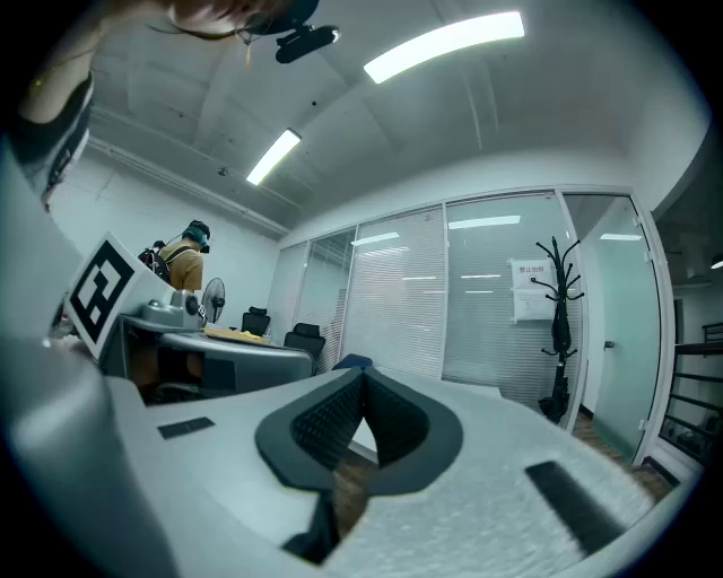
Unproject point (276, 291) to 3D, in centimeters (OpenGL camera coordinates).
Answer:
(-173.2, -17.1, -322.9)

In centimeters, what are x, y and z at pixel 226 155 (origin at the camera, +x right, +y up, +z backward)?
(-248.3, 236.9, -216.0)

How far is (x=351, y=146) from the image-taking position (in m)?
2.27

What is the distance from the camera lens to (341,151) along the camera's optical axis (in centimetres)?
239.6

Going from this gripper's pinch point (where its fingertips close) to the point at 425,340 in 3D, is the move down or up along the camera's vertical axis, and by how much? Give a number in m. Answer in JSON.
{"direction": "down", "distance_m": 0.429}

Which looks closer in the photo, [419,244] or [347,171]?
[419,244]

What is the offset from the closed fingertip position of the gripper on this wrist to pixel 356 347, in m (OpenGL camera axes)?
(-0.045, -0.627, -1.627)

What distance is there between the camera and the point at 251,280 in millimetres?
3207

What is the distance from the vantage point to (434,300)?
1.38m

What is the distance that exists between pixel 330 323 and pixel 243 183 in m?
3.50

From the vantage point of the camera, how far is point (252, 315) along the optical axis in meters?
2.85

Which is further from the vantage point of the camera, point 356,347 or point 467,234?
point 356,347

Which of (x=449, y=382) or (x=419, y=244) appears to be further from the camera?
(x=419, y=244)

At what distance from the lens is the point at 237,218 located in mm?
3101

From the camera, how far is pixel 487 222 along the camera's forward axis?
1222mm

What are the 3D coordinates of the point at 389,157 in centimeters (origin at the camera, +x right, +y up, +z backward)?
(41.9, 189.2, -217.7)

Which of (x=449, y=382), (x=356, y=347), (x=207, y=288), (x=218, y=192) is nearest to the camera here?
(x=449, y=382)

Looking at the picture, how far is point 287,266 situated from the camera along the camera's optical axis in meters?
3.17

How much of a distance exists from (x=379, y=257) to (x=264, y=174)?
2.00 m

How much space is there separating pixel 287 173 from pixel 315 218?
121.6 centimetres

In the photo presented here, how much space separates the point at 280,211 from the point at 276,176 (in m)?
0.86

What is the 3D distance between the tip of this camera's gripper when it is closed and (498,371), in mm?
1418

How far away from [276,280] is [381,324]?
2.67 meters

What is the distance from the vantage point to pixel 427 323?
4.482 ft

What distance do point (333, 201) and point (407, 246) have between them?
5.792 feet

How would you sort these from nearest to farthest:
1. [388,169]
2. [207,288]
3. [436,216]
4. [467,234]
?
[467,234] → [436,216] → [388,169] → [207,288]

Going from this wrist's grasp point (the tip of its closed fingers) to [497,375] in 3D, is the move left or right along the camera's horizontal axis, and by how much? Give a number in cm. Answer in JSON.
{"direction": "right", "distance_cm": 98.7}
